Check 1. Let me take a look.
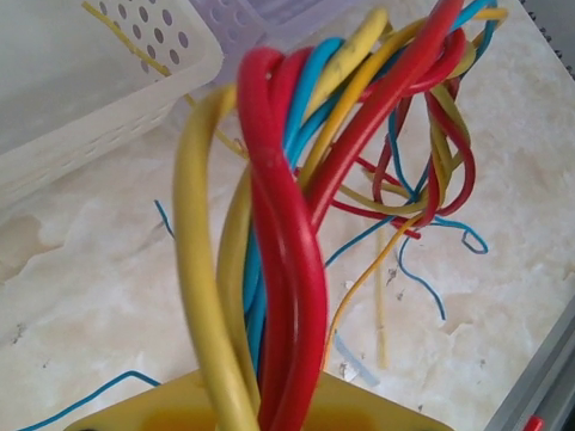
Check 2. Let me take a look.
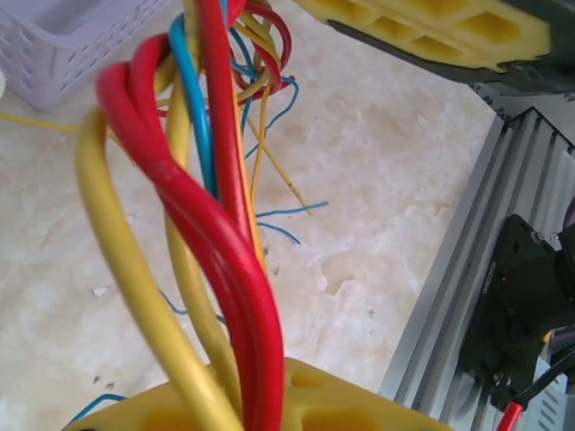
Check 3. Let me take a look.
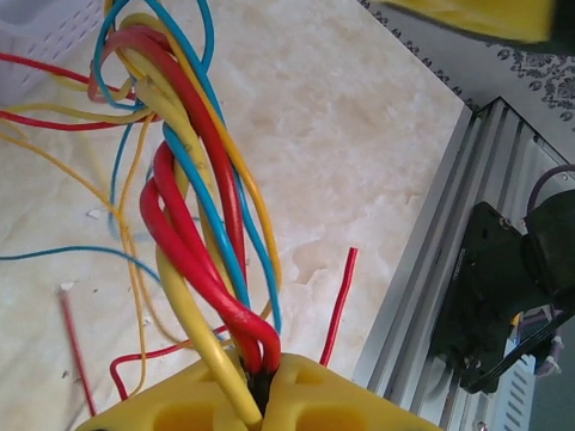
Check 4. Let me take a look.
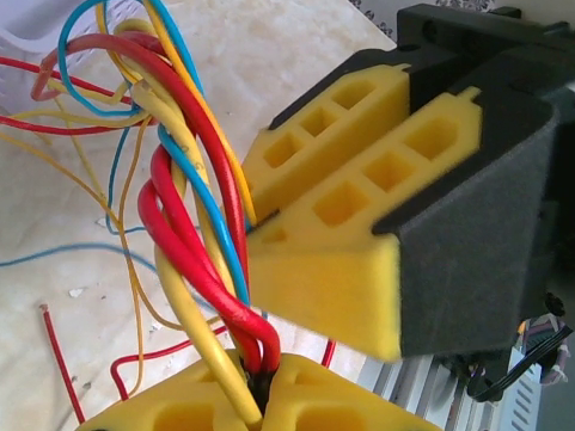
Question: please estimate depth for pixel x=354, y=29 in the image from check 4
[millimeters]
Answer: Roughly 564 millimeters from the viewpoint.

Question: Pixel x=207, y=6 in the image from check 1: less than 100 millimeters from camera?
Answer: No.

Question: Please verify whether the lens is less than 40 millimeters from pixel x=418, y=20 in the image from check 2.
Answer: No.

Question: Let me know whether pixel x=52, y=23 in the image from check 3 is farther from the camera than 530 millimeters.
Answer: No.

